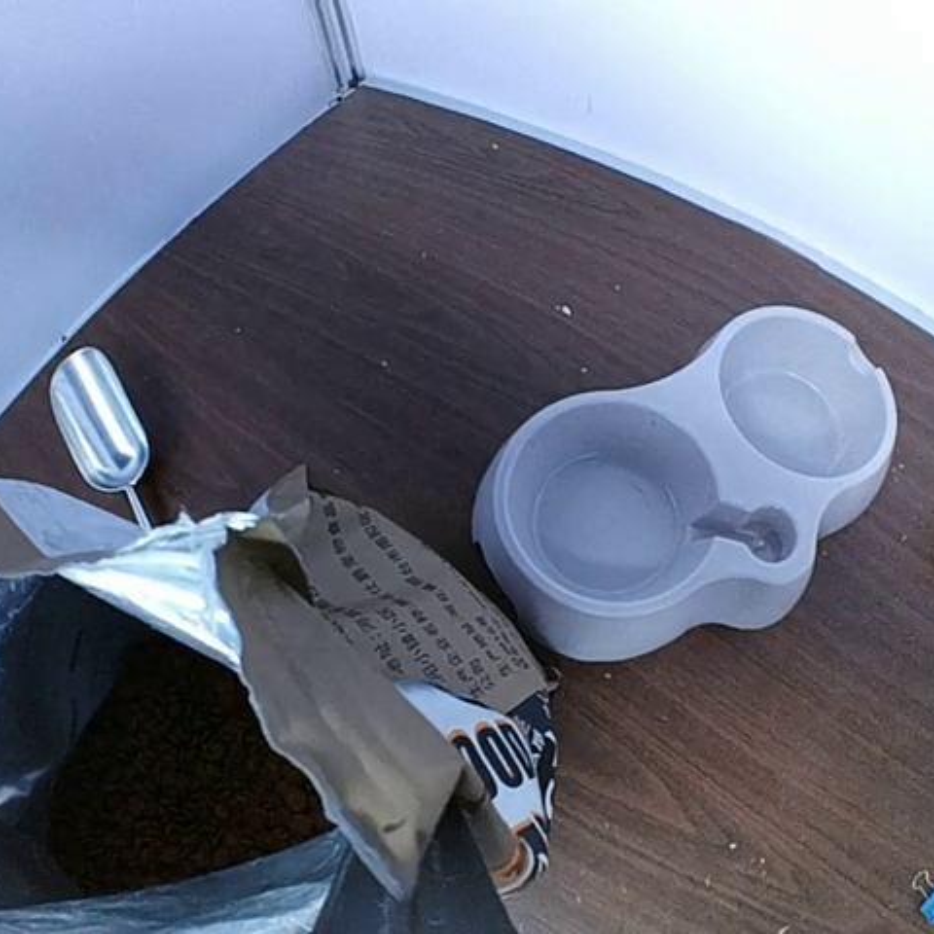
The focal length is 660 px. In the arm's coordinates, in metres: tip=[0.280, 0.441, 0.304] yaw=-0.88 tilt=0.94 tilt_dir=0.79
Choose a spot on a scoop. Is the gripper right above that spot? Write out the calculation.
Scoop: pixel (96, 419)
Spot straight below the gripper: (486, 806)
Offset right in the picture ~ -0.254 m
Offset up in the picture ~ 0.248 m
Picture right, in the arm's axes = (cos(yaw), sin(yaw)) = (cos(-0.88), sin(-0.88)) = (0.637, -0.771)
Picture up, in the arm's axes = (-sin(yaw), cos(yaw)) = (0.771, 0.637)
Move = offset right * picture right + offset up * picture up = -0.254 * (0.637, -0.771) + 0.248 * (0.771, 0.637) = (0.029, 0.354) m
Goal = tip + move = (0.280, 0.441) + (0.029, 0.354) = (0.309, 0.795) m
Distance to move = sqrt(0.029**2 + 0.354**2) = 0.355 m
Lined up (within 0.02 m)? 0.355 >= 0.02, so no
